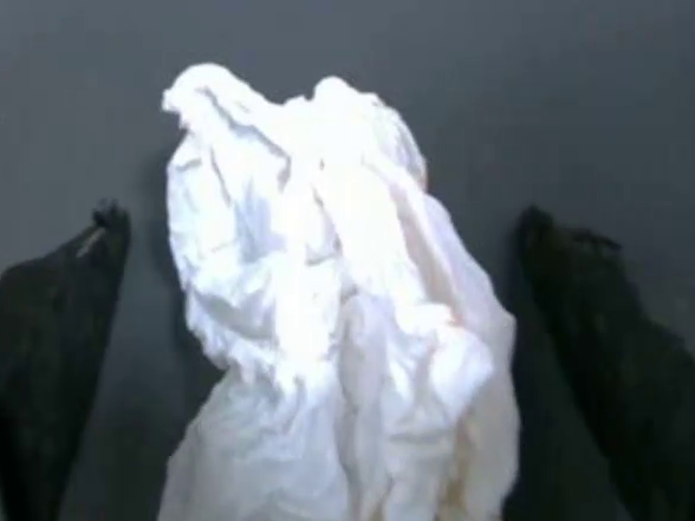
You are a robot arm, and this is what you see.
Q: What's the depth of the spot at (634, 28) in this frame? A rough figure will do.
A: about 14 cm
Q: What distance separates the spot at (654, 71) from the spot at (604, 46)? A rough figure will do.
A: about 1 cm
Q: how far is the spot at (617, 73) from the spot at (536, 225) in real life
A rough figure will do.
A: about 4 cm
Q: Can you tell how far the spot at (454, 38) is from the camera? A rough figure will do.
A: about 13 cm
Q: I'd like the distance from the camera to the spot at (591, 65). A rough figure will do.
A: about 13 cm
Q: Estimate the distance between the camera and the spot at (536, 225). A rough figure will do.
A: about 12 cm
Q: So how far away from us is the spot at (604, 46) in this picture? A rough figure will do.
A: about 14 cm
